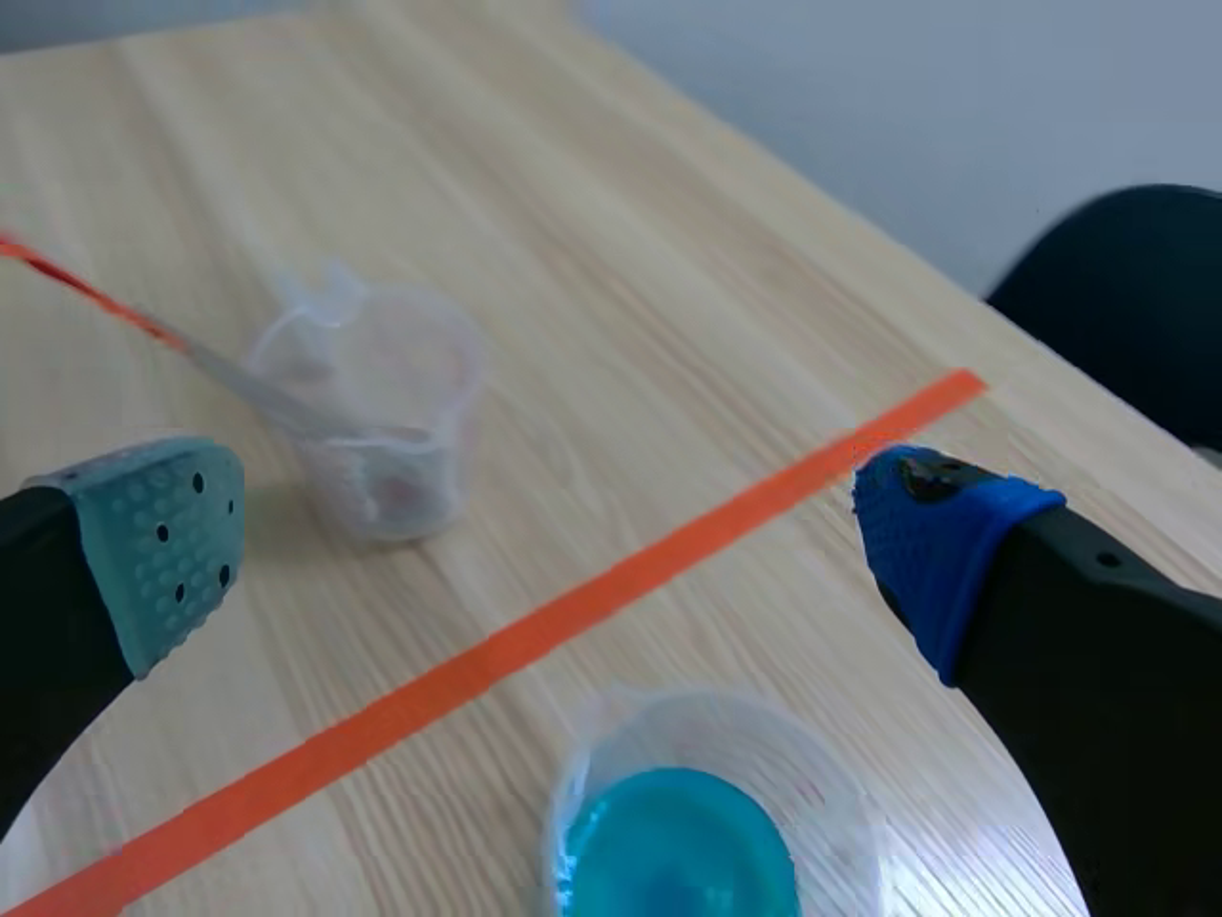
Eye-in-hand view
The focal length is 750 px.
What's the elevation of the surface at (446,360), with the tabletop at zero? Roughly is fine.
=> roughly 7 cm
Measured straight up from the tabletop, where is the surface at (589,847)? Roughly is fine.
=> roughly 2 cm
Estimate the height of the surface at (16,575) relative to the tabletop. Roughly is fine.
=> roughly 24 cm
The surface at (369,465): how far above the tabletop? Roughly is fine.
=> roughly 7 cm
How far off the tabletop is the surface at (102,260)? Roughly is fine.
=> roughly 0 cm
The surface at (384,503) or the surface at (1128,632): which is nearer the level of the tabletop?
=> the surface at (384,503)
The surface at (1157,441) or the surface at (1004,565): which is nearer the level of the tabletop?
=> the surface at (1157,441)
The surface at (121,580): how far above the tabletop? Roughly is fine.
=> roughly 23 cm
